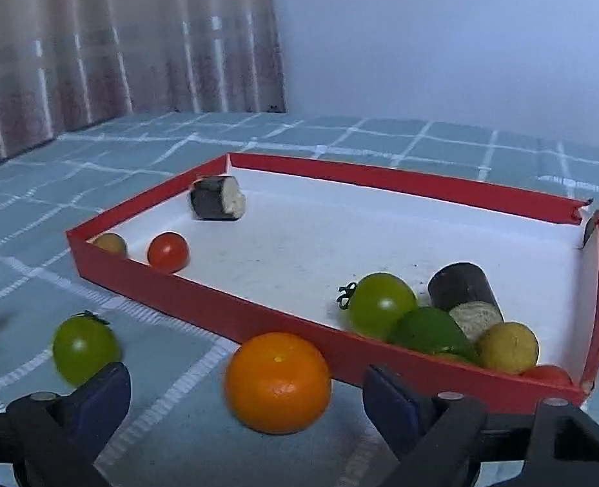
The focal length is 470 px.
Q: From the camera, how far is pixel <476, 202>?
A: 13 inches
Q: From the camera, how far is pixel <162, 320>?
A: 10 inches
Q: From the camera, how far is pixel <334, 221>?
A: 14 inches
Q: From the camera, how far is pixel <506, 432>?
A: 3 inches
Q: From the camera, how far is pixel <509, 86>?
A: 38 inches
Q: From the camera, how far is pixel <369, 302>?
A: 9 inches
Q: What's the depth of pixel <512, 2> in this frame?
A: 35 inches
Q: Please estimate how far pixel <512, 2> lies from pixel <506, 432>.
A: 42 inches
